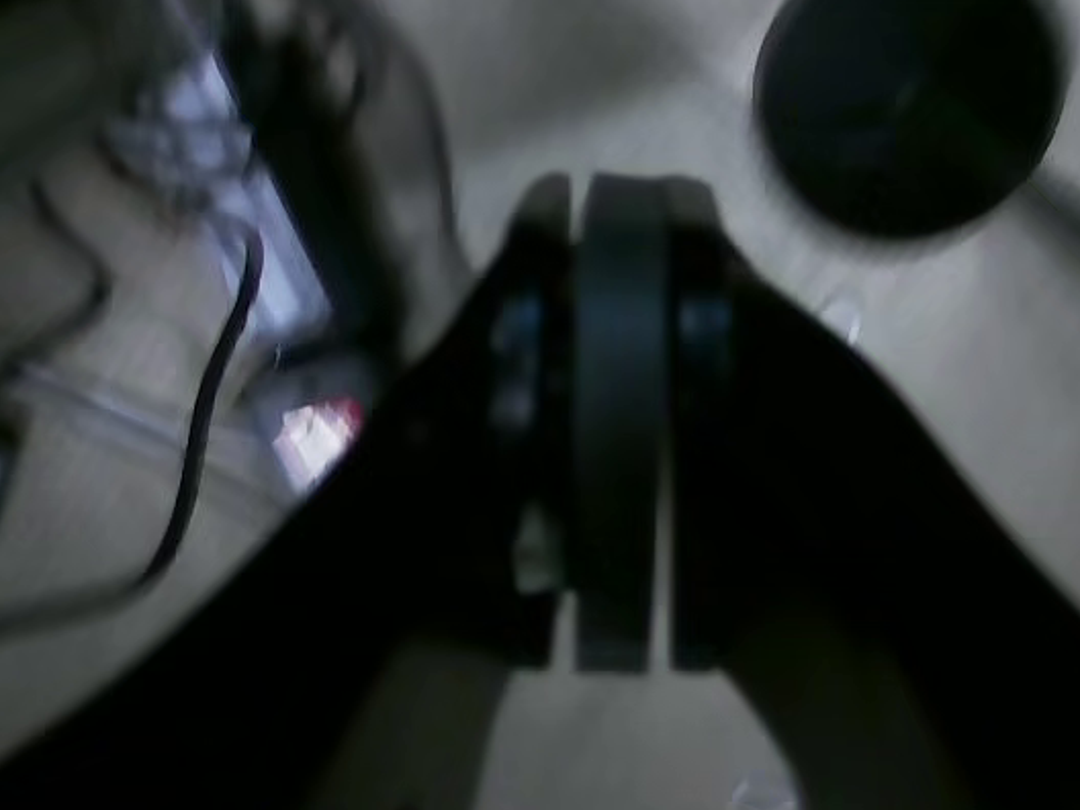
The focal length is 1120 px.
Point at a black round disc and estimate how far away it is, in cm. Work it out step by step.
Position in the image: (909, 84)
Edges: (755, 86), (1060, 86)
Size in pixels = 1060 - 755 = 305 px
True size ≈ 21.5 cm
Depth = focal length × true size / size in pixels = 1120 × 21.5 / 305 = 79.0 cm
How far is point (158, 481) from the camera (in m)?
0.858
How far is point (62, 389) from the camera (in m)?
0.817
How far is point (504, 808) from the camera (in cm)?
103.6
